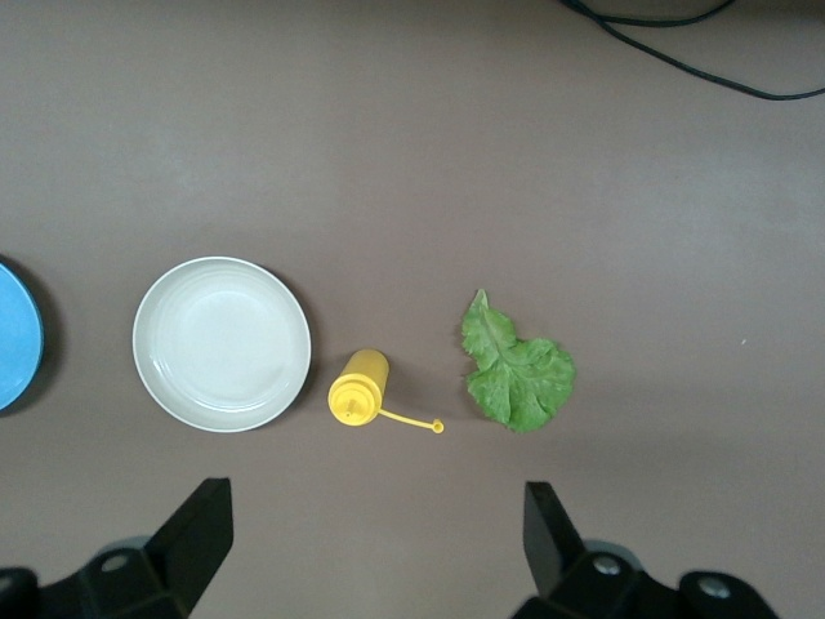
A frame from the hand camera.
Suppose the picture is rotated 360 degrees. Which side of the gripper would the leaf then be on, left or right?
right

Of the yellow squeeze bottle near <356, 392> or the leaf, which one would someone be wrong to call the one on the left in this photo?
the leaf

